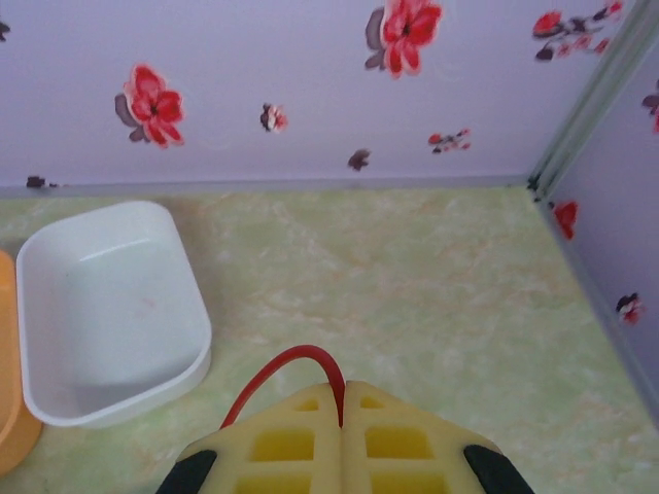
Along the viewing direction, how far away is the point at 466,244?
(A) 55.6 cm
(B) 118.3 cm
A

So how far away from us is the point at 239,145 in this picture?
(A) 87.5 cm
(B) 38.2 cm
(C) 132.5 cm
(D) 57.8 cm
D

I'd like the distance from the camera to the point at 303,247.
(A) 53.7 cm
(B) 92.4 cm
A

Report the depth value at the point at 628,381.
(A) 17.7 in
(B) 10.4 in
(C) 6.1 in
A

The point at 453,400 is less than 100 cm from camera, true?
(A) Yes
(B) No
A

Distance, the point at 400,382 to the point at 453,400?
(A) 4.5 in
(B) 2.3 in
B

